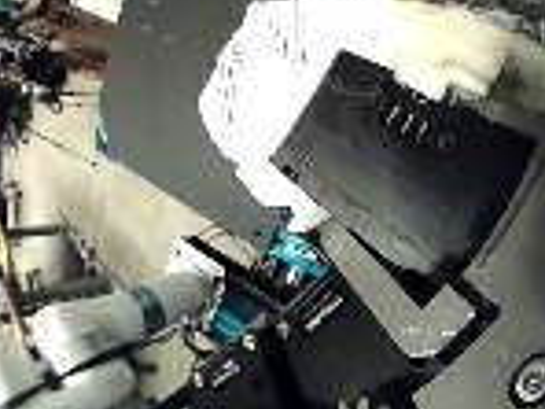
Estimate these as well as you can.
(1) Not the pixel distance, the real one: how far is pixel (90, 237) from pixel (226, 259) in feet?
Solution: 6.7 feet
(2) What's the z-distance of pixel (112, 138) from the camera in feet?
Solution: 1.9 feet
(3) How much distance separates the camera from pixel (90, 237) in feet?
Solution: 6.8 feet
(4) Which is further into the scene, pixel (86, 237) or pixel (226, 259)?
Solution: pixel (86, 237)
